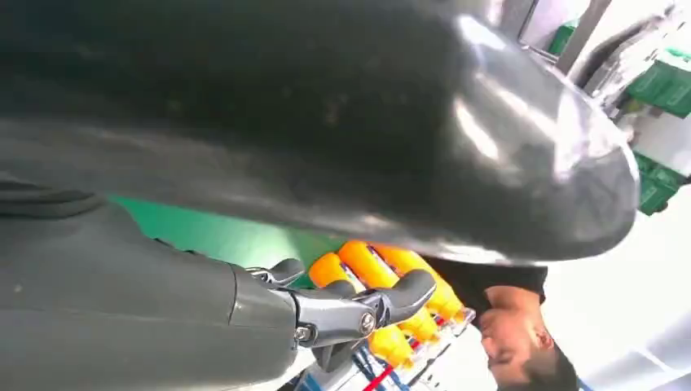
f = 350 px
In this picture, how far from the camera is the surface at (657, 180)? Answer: Maybe 2.87 meters.
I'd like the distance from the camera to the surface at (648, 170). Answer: The camera is 2.91 meters from the surface at (648, 170).
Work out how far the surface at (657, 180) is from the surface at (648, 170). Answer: approx 0.10 meters
